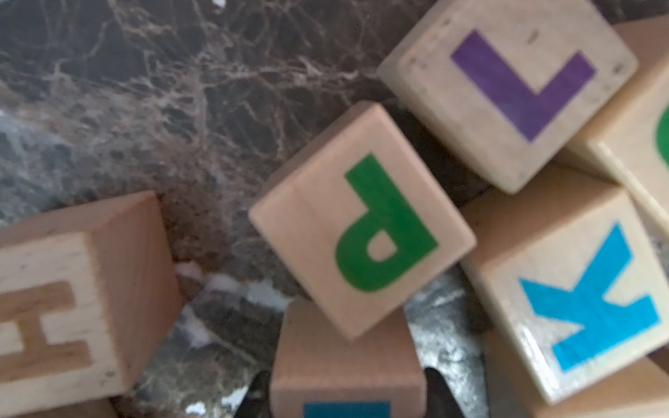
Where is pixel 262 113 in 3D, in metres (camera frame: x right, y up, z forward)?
(-0.017, 0.021, 0.097)

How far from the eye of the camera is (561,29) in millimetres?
64

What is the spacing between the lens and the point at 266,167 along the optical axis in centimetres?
10.0

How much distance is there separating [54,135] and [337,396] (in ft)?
0.275

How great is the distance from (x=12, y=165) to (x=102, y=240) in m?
0.044

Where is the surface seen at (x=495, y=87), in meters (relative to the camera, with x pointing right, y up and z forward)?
(0.026, 0.019, 0.067)

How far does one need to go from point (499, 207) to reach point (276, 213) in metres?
0.049

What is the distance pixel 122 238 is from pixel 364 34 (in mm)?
65

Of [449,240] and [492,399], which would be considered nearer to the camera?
[449,240]

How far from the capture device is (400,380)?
79mm

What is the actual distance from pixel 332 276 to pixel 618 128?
0.177ft

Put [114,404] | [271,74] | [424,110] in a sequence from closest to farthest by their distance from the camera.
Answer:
1. [424,110]
2. [271,74]
3. [114,404]

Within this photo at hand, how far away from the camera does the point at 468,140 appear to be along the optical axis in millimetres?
69

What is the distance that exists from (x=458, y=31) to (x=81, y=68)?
8.4cm

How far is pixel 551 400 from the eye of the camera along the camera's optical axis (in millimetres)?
82

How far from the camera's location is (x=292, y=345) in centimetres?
9.0

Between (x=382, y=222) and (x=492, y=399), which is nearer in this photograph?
(x=382, y=222)

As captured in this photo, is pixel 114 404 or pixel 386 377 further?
pixel 114 404

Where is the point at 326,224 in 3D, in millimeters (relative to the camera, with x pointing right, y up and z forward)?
(-1, -2, 73)

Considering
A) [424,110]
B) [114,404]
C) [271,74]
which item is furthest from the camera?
[114,404]

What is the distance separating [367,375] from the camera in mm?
80

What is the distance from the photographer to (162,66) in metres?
0.094

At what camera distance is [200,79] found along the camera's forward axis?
0.311 feet
